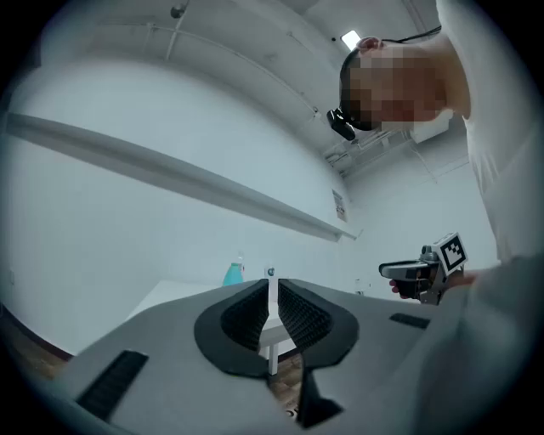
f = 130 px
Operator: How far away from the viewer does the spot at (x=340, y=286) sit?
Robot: about 1.709 m
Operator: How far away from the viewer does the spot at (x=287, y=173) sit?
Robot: about 1.424 m
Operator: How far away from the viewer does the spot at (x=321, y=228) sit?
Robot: about 1.802 m
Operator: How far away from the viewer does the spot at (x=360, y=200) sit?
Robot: about 2.556 m
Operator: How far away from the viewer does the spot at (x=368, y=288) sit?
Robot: about 1.848 m
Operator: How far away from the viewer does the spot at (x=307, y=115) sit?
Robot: about 1.767 m
